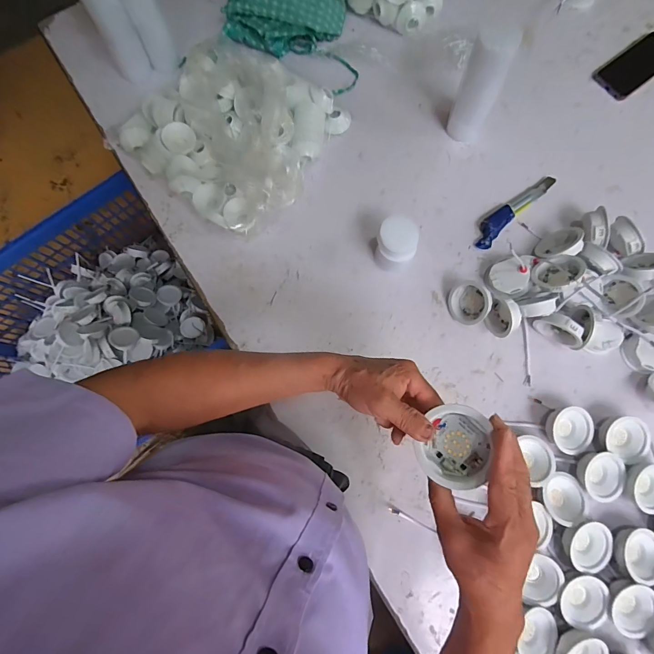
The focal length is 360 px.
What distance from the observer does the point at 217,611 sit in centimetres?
19.4

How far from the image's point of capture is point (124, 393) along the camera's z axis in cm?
31.4

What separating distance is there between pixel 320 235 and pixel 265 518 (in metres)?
0.492

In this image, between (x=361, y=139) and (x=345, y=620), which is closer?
(x=345, y=620)

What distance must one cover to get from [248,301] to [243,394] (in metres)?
0.305

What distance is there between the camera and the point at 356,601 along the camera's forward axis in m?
0.297

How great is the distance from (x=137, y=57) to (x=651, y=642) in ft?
4.185

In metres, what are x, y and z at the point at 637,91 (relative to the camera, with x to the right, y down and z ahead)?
(0.620, -0.470, 0.715)

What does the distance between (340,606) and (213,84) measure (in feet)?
2.570

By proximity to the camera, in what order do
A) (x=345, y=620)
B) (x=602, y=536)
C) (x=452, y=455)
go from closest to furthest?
(x=345, y=620) → (x=452, y=455) → (x=602, y=536)

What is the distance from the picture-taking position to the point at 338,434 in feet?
1.945

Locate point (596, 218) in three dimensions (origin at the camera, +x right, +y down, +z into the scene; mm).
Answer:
(452, -183, 601)

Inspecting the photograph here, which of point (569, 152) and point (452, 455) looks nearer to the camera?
point (452, 455)

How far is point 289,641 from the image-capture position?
0.679 ft

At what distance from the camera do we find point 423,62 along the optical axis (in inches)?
28.54

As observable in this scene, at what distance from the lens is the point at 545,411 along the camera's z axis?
587mm

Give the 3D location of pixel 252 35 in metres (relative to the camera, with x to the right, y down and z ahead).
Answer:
(-0.151, -0.593, 0.729)

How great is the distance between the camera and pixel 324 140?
683 millimetres

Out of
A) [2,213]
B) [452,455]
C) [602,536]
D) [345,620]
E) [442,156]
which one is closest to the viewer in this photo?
[345,620]

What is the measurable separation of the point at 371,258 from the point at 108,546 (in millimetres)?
558

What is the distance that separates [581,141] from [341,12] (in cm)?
54.6

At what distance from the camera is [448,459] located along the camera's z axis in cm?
33.7

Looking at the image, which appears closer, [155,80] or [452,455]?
[452,455]
